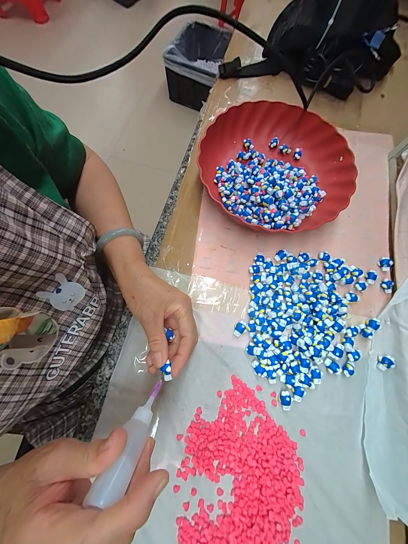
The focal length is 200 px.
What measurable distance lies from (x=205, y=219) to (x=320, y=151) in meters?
0.25

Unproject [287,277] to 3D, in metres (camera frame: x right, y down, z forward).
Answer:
(0.127, 0.008, 0.294)

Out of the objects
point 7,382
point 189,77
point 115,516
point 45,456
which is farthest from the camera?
point 189,77

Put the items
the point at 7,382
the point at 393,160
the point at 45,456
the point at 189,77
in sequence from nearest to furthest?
the point at 45,456 < the point at 7,382 < the point at 393,160 < the point at 189,77

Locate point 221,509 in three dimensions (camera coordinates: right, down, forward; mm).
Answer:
(20, 270, 222)

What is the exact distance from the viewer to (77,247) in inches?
8.49

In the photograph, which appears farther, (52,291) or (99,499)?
(52,291)

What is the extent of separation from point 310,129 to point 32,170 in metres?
0.42

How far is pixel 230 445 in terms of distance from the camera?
0.773ft

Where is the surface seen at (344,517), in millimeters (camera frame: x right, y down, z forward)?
(164, 288, 228)

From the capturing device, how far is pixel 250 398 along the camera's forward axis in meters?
0.25

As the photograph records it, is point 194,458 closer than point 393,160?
Yes

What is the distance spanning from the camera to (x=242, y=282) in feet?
0.97

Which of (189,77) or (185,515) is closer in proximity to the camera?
(185,515)

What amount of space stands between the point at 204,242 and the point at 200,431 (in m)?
0.26

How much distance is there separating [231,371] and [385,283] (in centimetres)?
27.2

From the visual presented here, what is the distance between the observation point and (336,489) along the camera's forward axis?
0.769ft

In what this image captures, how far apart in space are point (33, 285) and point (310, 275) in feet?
1.12

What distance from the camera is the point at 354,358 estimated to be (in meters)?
0.27

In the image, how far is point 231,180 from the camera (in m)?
0.33

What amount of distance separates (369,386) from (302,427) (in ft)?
0.35

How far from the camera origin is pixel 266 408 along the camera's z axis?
251 millimetres

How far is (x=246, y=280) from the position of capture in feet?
0.97
